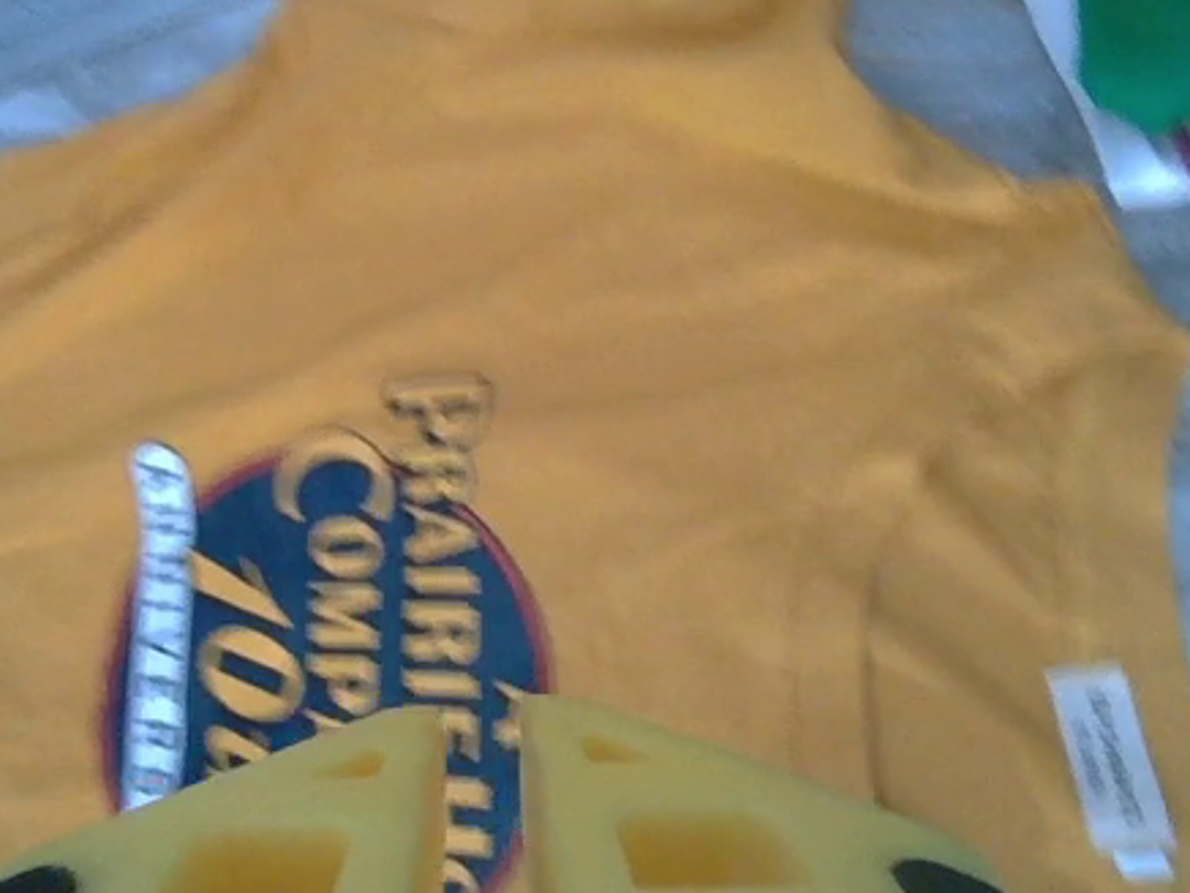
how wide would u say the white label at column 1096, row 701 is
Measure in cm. 1.7 centimeters
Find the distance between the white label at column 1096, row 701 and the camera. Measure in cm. 25.3 centimeters
